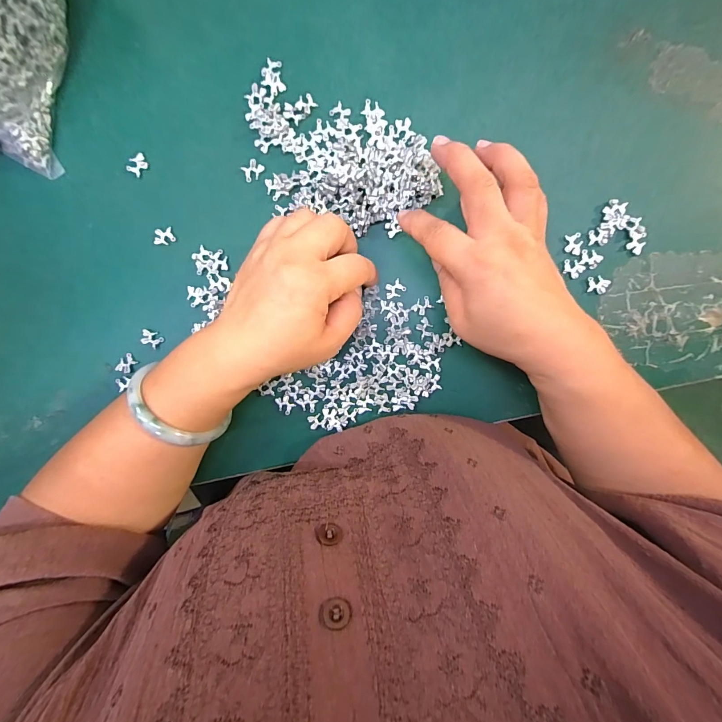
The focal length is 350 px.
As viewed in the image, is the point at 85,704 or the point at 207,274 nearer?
the point at 85,704

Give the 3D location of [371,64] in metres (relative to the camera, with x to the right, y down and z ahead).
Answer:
(0.007, -0.214, 0.255)

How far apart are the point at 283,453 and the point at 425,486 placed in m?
0.129

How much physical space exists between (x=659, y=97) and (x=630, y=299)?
0.465 feet

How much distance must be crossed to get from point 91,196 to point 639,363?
445 millimetres

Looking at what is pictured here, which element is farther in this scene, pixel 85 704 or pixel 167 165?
pixel 167 165

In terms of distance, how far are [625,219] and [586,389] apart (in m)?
0.140

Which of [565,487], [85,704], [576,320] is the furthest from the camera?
[565,487]

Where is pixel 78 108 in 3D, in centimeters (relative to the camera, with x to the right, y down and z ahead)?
(-21.1, -18.8, 26.4)

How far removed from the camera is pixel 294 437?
285 mm

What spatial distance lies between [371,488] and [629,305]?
0.788ft

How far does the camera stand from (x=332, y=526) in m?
0.195

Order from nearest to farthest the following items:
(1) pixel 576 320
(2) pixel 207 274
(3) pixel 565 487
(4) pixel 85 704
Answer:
(4) pixel 85 704
(1) pixel 576 320
(3) pixel 565 487
(2) pixel 207 274

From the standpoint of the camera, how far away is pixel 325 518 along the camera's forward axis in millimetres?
200

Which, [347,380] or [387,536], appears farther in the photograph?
[347,380]

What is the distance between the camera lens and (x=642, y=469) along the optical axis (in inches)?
9.17

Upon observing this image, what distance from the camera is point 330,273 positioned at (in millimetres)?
208

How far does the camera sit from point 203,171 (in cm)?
26.9

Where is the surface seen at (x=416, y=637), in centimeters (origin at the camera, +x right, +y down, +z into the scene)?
(2.5, 12.4, 15.7)

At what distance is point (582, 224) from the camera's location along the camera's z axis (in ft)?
0.864

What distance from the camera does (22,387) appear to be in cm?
28.7

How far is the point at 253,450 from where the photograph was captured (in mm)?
290

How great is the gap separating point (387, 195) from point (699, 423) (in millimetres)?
1279
